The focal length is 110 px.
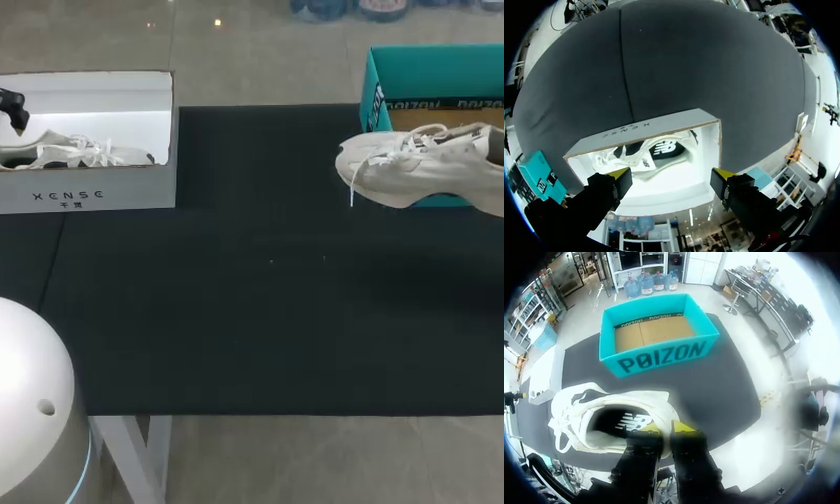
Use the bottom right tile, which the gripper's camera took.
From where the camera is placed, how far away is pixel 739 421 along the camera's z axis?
0.397m

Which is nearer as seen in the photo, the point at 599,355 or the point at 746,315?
the point at 599,355

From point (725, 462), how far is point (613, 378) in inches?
58.79

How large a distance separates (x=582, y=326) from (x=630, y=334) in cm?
198.8

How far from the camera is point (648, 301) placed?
409 millimetres

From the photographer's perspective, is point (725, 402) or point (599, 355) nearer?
point (599, 355)

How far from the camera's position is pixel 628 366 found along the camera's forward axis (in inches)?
14.63

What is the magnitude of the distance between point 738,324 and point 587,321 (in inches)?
119.29

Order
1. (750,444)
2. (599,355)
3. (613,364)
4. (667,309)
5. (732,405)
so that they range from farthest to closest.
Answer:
(750,444) → (667,309) → (732,405) → (613,364) → (599,355)

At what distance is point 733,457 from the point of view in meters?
0.974

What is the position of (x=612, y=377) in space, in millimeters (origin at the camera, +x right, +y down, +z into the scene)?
(-240, -7, 433)

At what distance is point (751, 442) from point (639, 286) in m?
3.211

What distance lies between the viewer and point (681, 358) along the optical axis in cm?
43.8

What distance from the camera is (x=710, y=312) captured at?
5.608ft

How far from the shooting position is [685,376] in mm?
448

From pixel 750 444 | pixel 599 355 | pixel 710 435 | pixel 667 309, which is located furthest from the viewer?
pixel 750 444

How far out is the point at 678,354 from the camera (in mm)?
396

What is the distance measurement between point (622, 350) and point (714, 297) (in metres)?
2.636

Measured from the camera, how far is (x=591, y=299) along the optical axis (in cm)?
180.9

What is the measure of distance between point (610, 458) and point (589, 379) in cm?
36.6

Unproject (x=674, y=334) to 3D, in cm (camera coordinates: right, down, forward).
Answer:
(2.7, -21.4, 50.1)

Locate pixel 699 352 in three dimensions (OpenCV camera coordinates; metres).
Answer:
(0.125, -0.109, 0.428)

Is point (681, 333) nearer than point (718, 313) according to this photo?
Yes
